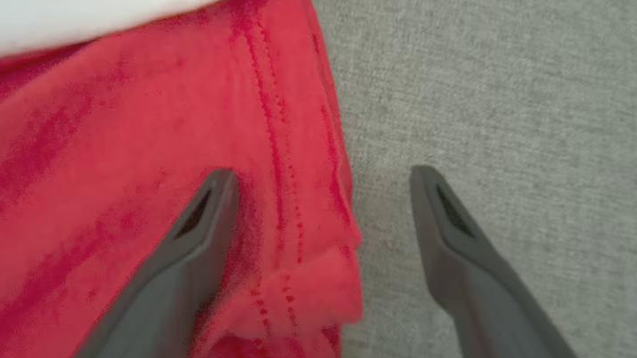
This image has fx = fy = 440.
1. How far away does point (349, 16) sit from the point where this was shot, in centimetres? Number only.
12.8
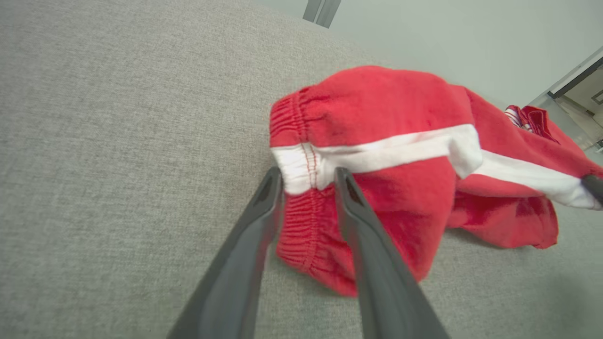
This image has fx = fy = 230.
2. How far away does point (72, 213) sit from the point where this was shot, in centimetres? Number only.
9.7
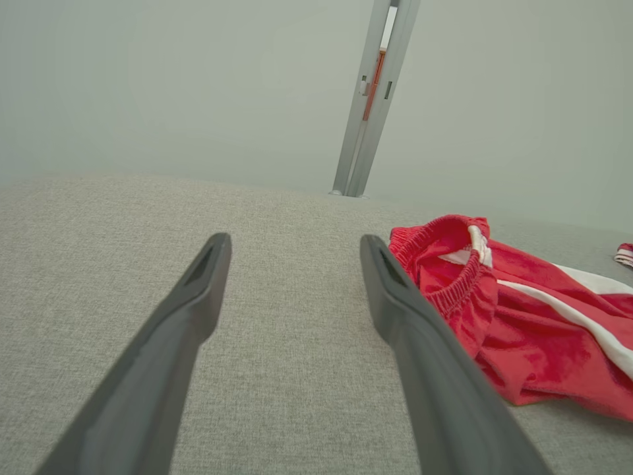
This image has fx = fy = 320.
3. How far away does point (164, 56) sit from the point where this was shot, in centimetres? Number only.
59.0
